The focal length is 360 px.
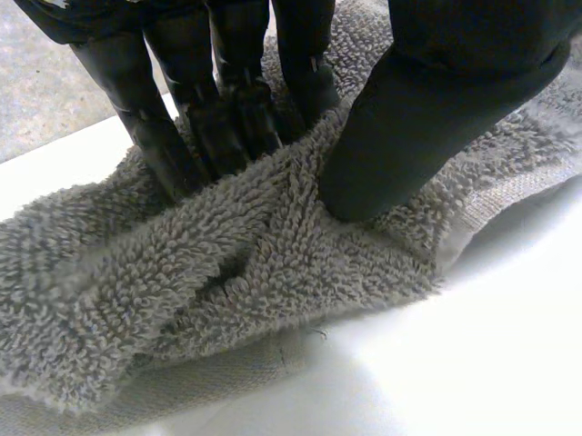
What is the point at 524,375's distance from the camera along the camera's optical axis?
0.270m

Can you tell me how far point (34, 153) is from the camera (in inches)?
19.04

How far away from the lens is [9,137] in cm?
47.8

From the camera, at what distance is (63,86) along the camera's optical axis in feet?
1.631

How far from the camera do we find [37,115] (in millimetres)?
490

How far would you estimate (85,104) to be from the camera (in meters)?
0.521

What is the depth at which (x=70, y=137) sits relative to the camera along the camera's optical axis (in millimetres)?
508

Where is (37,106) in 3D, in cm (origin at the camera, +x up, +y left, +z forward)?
(15.8, 35.0, 48.6)

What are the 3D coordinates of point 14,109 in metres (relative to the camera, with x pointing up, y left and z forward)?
(0.149, 0.371, 0.473)

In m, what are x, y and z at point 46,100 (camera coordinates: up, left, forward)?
(0.168, 0.340, 0.491)

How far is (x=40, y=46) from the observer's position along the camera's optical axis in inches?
18.47

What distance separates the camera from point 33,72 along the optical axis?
472 mm
